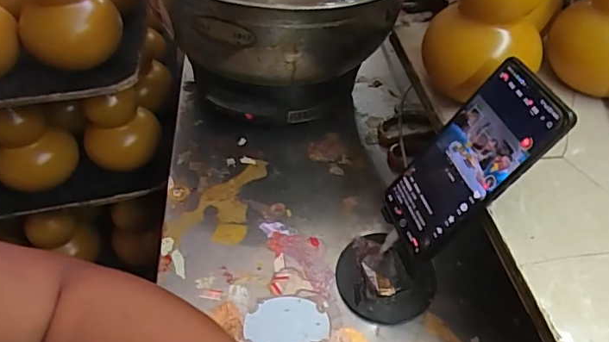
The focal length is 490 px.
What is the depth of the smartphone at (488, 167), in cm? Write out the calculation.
Edge pixels: (548, 87), (398, 236)
Real span across the view ≈ 16.3 cm
Span in pixels = √((548 - 398)² + (236 - 87)²) = 211 px
Depth = focal length · real span / span in pixels = 490 · 16.3 / 211 = 37.9 cm
